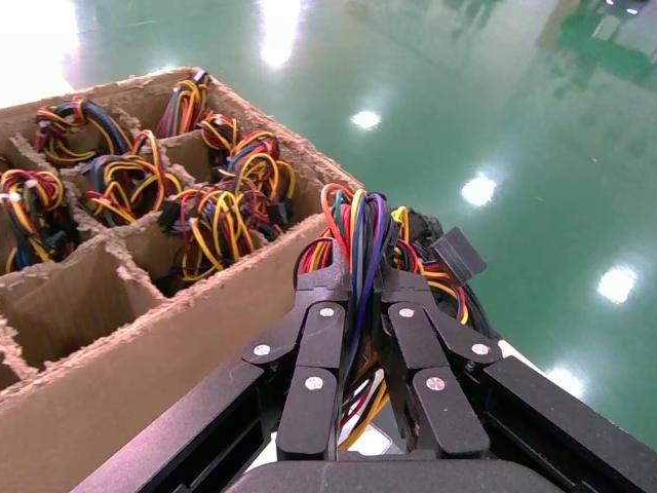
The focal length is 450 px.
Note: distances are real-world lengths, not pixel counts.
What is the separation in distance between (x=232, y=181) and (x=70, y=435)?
0.21 m

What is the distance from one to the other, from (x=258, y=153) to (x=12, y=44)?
0.87 m

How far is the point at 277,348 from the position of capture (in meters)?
0.10

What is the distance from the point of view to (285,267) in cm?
35.9

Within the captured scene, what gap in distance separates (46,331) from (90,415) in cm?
10.5

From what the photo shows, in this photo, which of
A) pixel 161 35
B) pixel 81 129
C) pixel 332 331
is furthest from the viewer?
pixel 161 35

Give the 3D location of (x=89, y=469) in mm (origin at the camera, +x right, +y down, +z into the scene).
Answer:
(-161, 151, 298)

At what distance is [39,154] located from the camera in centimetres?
38.7

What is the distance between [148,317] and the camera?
281mm

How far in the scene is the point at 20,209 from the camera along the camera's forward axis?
11.78 inches

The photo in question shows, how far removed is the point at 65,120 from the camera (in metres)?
0.39

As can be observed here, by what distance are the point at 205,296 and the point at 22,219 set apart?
0.13 metres

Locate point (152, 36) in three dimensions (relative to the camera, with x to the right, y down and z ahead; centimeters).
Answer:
(-99.0, -118.0, 251.1)

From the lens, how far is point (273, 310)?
1.232 feet

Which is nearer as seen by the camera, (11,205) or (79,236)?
(11,205)

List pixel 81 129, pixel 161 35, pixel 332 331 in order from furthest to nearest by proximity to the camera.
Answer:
1. pixel 161 35
2. pixel 81 129
3. pixel 332 331

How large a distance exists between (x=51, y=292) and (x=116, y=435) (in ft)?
0.37

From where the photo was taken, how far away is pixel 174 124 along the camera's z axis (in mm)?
446

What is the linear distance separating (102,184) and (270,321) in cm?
17.5

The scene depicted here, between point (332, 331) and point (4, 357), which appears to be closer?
point (332, 331)

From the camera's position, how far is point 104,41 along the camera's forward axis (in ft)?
7.81

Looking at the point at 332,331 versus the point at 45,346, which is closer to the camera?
the point at 332,331

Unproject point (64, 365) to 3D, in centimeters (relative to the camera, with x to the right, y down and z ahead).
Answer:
(-15.0, 6.7, 25.1)
